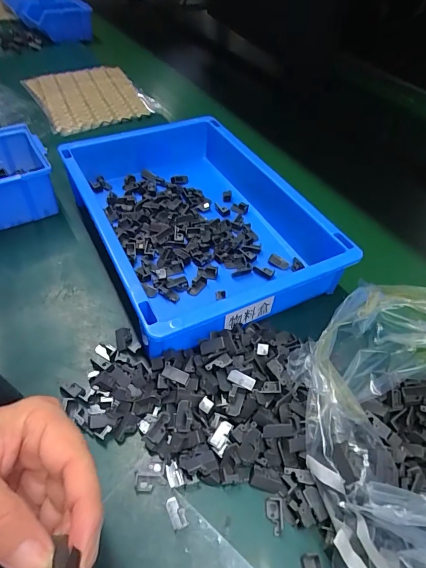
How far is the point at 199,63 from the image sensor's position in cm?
79.8

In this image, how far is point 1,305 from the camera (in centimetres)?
37.3

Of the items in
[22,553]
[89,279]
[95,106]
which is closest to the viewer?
[22,553]

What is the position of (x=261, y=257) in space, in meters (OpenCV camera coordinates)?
(0.054, -0.030, 0.419)

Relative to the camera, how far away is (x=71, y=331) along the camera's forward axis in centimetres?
35.9

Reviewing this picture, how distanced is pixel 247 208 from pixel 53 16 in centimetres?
63.6

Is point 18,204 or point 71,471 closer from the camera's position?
point 71,471

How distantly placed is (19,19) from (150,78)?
0.279 meters

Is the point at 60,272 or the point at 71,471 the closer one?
the point at 71,471

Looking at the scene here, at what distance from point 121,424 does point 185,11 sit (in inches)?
40.16

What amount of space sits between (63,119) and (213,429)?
1.763 ft

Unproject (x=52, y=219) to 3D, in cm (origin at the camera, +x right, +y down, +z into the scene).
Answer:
(-19.3, -7.7, 45.3)

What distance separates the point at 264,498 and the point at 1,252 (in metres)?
0.356

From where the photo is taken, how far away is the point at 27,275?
0.397m

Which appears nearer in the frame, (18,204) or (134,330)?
(134,330)

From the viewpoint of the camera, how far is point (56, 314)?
0.371 m

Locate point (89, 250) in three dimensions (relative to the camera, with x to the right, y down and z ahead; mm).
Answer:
(-140, -39, 429)

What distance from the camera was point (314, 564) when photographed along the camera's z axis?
245 millimetres

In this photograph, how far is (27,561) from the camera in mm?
149

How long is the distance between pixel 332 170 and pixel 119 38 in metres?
0.570

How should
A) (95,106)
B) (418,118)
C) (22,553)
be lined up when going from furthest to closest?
(418,118), (95,106), (22,553)

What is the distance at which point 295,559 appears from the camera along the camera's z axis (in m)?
0.249

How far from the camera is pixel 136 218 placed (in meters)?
0.432
